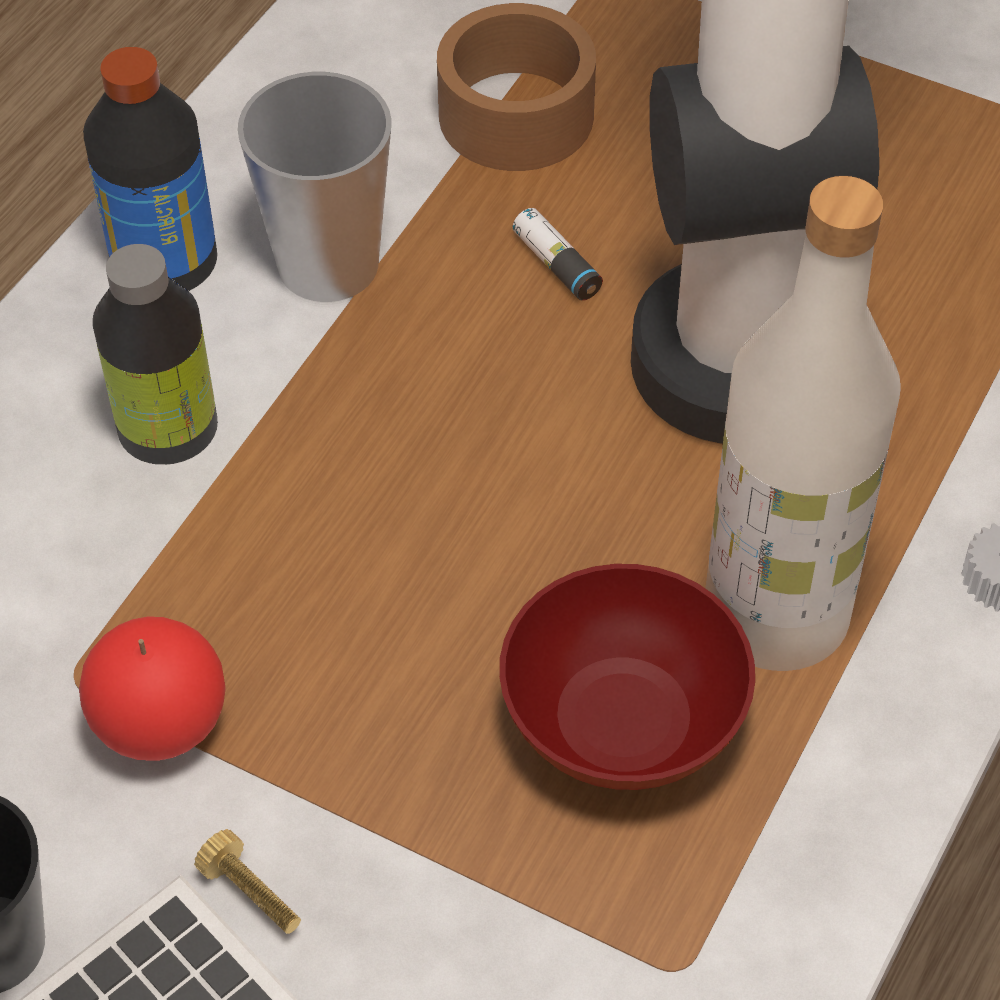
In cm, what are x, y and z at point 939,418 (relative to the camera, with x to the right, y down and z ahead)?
(24.2, -4.5, 123.5)

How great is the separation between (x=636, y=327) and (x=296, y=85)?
0.231 m

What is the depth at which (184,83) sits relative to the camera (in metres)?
2.751

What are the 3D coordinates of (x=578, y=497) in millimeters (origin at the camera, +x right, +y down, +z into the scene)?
(42, -1, 1204)

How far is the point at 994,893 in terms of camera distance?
2099 millimetres

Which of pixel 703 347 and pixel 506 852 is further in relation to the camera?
pixel 703 347

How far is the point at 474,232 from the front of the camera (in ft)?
4.329

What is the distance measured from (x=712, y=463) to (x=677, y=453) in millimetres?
20

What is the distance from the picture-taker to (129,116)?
1198 millimetres

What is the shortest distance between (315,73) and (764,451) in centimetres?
38.6

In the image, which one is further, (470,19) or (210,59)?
(210,59)

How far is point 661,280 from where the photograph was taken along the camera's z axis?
1.250 metres

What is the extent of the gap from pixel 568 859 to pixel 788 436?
0.238 m

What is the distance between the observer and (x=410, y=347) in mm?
1267

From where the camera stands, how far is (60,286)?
1298 millimetres

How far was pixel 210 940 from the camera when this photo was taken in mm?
1036

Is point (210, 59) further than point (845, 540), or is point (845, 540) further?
point (210, 59)
